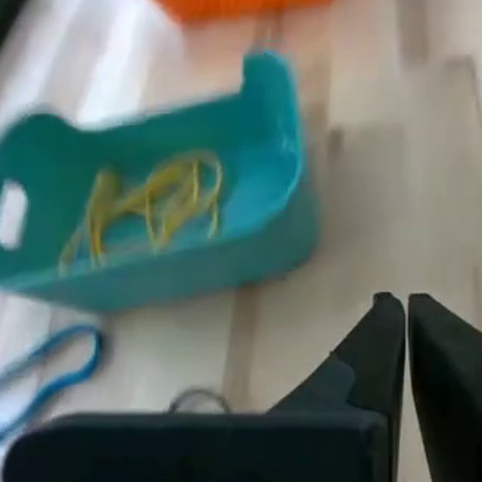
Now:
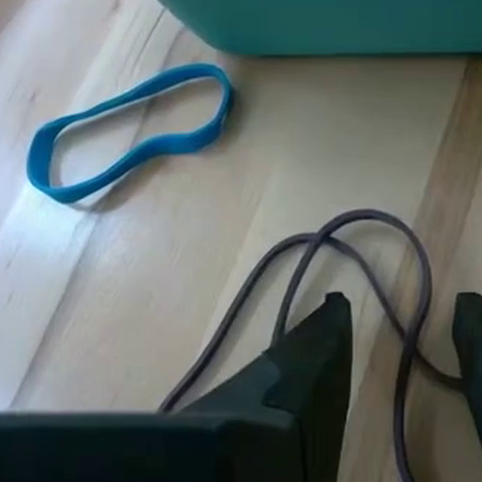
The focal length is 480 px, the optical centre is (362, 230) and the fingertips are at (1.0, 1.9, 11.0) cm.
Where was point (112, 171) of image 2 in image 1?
[28, 408]
